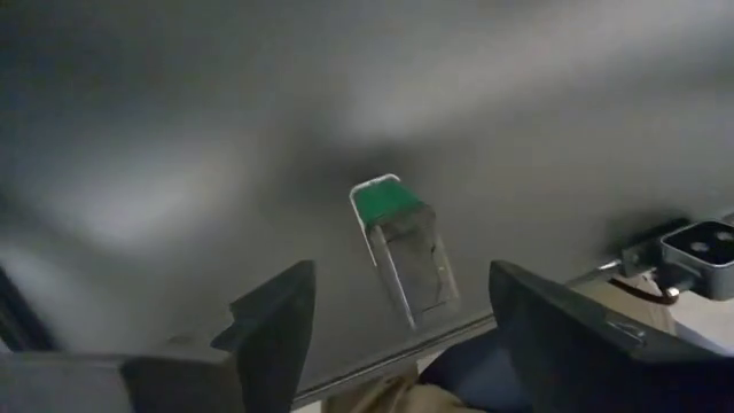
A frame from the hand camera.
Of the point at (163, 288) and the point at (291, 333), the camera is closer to the point at (291, 333).
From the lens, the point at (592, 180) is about 25.6 cm away.
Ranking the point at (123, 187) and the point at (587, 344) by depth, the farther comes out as the point at (123, 187).
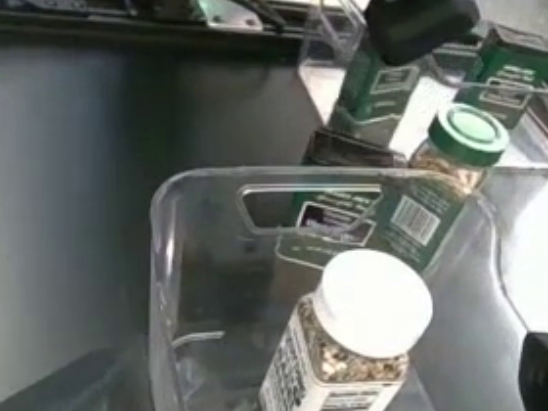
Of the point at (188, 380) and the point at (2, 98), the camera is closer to the point at (188, 380).
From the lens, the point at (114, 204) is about 40.7 cm away.
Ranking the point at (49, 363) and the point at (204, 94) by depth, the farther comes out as the point at (204, 94).
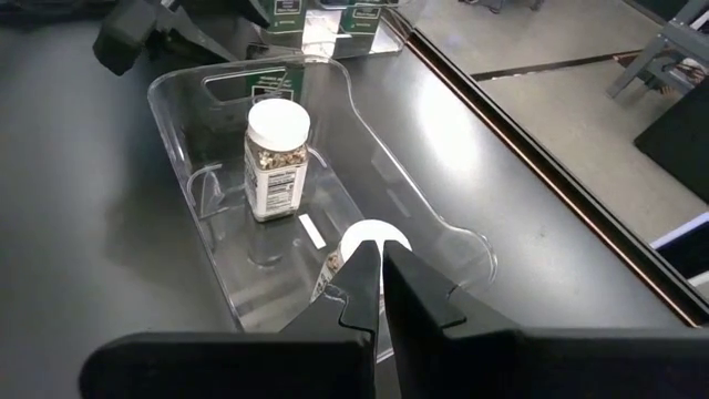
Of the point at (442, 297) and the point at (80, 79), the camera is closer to the point at (442, 297).
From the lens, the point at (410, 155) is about 44.8 cm away.
